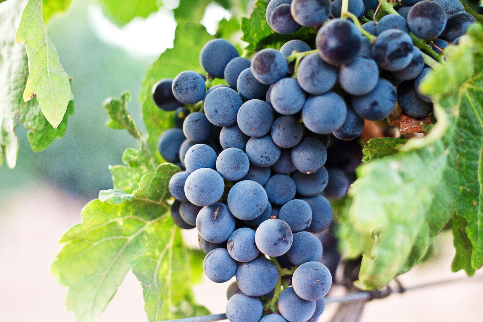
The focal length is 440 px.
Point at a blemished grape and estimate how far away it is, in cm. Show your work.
Location: (338, 41)
Edges: (326, 62), (349, 22)
Apparent span = sqrt((349 - 326)^2 + (62 - 22)^2) = 46 px
Physical span: about 1.3 cm
Distance = focal length * physical span / apparent span = 440 * 1.3 / 46 = 12.4 cm
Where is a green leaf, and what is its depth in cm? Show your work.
Location: (121, 115)
Edges: (111, 97), (135, 138)
Apparent span = sqrt((135 - 111)^2 + (138 - 97)^2) = 48 px
Physical span: about 2.1 cm
Distance = focal length * physical span / apparent span = 440 * 2.1 / 48 = 19.2 cm
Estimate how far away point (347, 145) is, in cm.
18.8
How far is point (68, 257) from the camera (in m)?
0.174
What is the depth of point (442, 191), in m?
0.131
